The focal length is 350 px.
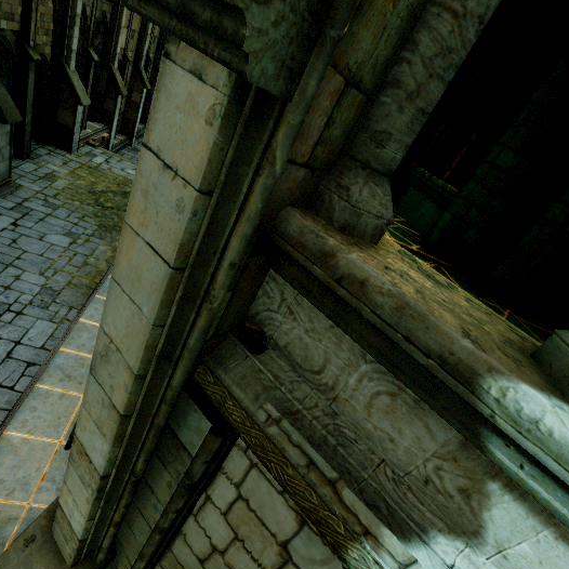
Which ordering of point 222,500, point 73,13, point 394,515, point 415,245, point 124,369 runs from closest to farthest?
point 394,515 < point 124,369 < point 222,500 < point 415,245 < point 73,13

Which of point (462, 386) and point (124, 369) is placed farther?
point (124, 369)

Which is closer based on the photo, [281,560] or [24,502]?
[281,560]

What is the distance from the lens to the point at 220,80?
1.14 meters

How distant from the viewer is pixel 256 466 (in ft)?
5.89

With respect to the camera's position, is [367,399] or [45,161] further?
[45,161]

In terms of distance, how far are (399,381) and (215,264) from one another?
94 centimetres

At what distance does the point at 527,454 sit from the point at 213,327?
140 cm

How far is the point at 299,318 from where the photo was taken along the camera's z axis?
1762mm

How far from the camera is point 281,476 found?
168cm

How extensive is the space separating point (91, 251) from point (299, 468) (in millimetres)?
12393

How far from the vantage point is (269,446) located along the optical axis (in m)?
1.70

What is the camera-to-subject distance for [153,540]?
7.91ft

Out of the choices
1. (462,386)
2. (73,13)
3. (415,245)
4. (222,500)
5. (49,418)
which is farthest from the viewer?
(73,13)

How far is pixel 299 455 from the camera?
1.63 m

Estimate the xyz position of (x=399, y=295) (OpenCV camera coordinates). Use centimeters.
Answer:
(44, 5, 132)

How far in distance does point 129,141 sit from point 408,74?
103ft

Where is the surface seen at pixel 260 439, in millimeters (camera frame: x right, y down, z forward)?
(-126, 802, 1730)

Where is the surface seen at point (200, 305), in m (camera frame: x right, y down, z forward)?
(-0.39, 0.10, 1.58)

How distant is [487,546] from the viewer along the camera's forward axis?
1.36 m

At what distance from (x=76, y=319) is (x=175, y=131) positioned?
373 inches

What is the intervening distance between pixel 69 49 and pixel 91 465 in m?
19.1

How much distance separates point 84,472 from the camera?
2313 mm
